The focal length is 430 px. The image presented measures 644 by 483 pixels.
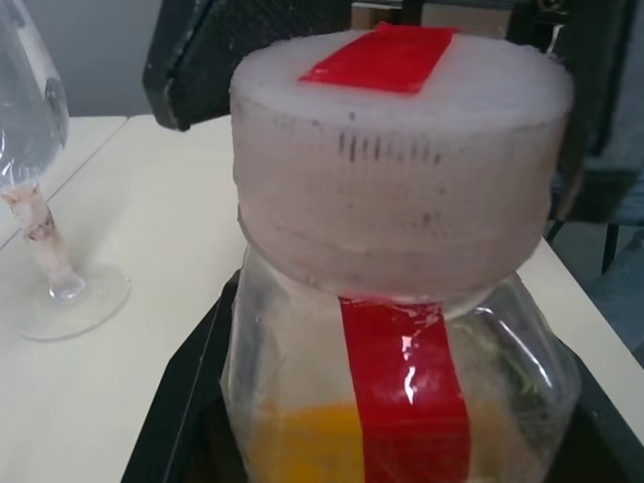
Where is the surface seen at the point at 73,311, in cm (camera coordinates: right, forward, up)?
(-15.8, 27.2, -4.5)

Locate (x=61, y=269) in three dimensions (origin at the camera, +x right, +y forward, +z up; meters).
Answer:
(-0.166, 0.271, -0.018)

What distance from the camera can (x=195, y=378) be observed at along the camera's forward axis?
0.063 metres

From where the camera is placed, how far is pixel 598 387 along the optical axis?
6.5cm

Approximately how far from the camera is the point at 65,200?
1.290 feet

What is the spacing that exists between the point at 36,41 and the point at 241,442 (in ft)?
0.719

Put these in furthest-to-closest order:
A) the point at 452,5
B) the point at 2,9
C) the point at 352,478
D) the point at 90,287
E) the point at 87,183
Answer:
the point at 87,183, the point at 90,287, the point at 2,9, the point at 452,5, the point at 352,478

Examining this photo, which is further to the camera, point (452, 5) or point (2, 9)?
point (2, 9)

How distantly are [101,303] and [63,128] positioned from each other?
0.114 m

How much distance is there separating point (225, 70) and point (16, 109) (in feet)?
0.643

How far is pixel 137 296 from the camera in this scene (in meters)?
0.287

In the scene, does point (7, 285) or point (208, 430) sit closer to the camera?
point (208, 430)

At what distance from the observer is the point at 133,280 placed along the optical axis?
11.81 inches

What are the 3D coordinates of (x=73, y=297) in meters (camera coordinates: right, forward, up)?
(-0.164, 0.282, -0.037)

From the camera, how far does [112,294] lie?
11.20 inches

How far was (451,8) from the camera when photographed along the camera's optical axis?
9.7 cm

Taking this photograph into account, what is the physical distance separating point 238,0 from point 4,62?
0.190 meters

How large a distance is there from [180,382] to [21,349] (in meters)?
0.248

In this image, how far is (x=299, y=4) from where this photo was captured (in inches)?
2.69

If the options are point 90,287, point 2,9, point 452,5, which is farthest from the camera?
point 90,287

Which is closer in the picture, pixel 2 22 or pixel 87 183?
pixel 2 22

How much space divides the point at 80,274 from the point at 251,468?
0.287m

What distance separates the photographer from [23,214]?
0.776 ft
